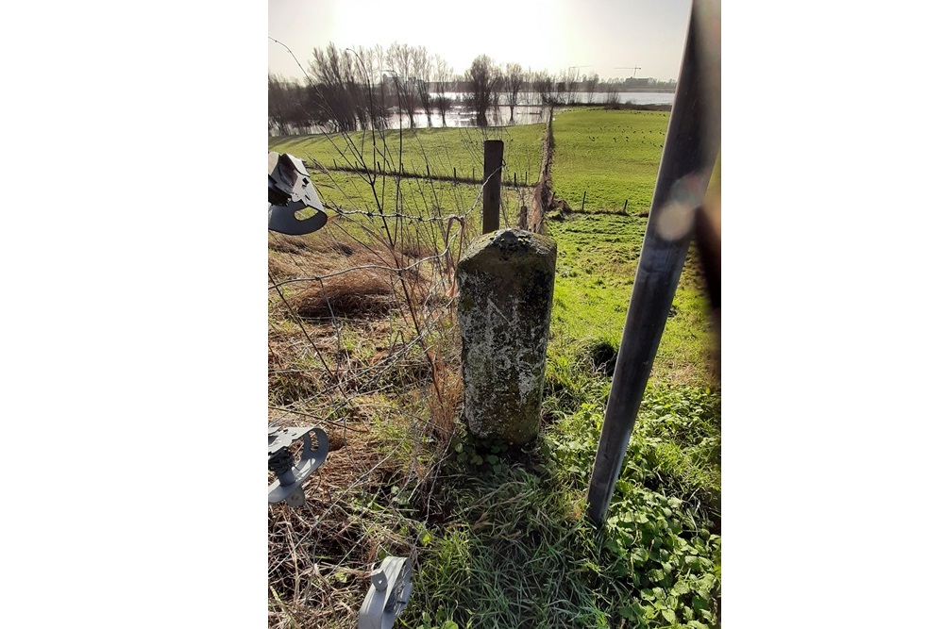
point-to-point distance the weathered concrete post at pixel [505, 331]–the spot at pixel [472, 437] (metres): 0.5
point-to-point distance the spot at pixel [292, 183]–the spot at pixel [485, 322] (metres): 0.7
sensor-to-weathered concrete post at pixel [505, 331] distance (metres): 1.6
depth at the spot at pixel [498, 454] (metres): 1.8
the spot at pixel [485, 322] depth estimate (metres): 1.6
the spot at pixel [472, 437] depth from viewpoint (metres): 1.9
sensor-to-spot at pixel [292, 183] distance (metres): 1.2
